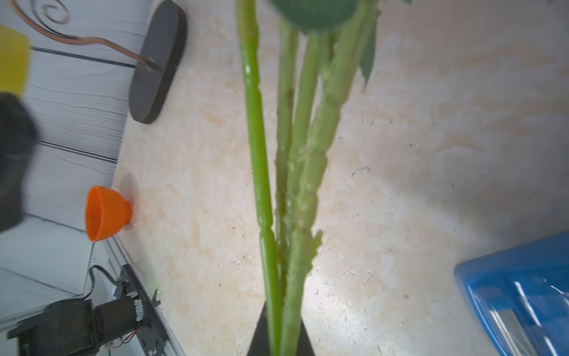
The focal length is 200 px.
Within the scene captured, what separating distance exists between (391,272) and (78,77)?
687 millimetres

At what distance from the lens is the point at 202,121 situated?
1.052 ft

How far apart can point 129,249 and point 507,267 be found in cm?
59.3

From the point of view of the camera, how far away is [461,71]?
0.483 feet

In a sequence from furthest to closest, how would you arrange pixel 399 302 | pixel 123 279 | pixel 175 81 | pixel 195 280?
pixel 123 279
pixel 175 81
pixel 195 280
pixel 399 302

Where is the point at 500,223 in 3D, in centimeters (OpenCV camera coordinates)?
(14.7, 2.4, 13.3)

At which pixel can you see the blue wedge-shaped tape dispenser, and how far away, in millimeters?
(517,292), 109 millimeters

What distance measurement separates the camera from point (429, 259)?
15.4 centimetres

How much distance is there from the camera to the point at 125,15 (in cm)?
42.0

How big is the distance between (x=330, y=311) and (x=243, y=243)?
0.126 meters

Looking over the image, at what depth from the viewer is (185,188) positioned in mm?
341

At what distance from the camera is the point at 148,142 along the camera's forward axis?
42.2cm

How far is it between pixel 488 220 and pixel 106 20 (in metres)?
0.671

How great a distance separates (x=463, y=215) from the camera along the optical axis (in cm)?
14.4

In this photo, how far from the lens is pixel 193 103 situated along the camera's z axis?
335 mm

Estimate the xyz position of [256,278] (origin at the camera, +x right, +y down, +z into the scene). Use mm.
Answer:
(-31, 110, 248)

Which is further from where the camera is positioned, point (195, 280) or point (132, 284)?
point (132, 284)

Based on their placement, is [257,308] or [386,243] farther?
[257,308]
